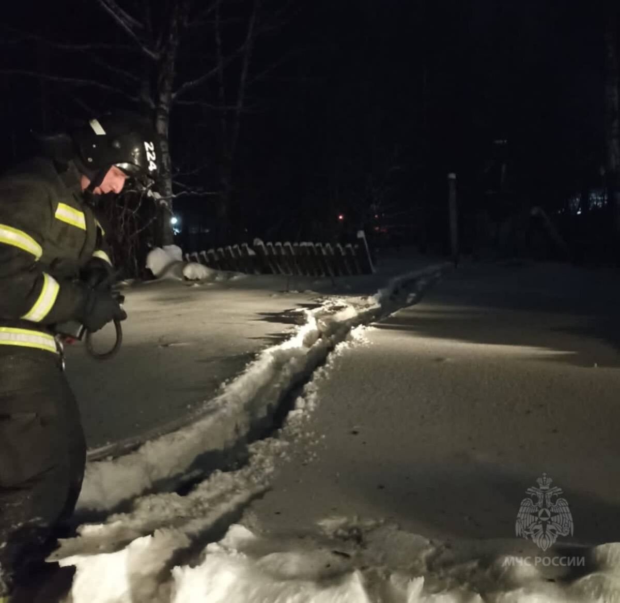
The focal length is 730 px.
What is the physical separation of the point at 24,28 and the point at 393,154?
15.1 metres

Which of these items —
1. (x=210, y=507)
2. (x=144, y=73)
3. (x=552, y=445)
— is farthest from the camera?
(x=144, y=73)

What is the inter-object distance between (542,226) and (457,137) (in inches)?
377

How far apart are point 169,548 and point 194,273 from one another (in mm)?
12391

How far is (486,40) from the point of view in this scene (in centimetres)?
3347

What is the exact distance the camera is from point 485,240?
113 feet

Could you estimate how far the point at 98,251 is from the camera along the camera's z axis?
3.36 meters

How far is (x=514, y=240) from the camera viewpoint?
1069 inches

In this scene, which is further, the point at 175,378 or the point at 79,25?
the point at 79,25

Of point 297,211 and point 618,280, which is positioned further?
point 297,211

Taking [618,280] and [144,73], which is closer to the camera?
[618,280]

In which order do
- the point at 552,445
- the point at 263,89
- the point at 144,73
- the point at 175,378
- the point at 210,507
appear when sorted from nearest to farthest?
the point at 210,507, the point at 552,445, the point at 175,378, the point at 144,73, the point at 263,89

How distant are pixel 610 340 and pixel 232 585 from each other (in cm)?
641

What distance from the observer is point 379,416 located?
17.9ft

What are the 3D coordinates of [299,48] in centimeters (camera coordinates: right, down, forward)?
(-32, -804, 2312)

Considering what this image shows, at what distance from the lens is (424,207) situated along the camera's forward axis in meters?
32.4

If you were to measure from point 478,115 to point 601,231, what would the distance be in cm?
1253

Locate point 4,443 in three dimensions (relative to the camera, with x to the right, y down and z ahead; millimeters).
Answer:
(-1193, 556, 2834)

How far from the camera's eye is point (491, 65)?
32375 mm

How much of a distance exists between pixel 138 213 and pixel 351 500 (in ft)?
52.8

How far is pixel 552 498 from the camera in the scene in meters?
3.88

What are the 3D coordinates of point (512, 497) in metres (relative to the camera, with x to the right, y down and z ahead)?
(1.09, 1.06, 3.93)

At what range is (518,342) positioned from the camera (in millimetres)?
8188
